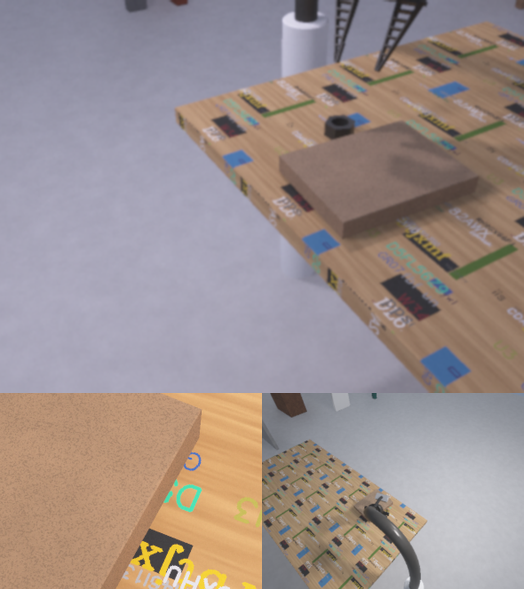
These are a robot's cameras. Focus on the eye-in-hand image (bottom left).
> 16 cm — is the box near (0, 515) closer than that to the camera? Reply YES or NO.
NO
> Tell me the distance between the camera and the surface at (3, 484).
21 cm
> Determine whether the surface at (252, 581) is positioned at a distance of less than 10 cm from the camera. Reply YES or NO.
NO
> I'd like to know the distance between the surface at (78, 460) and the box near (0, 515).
4 cm
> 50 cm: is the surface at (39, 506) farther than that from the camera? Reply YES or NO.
NO
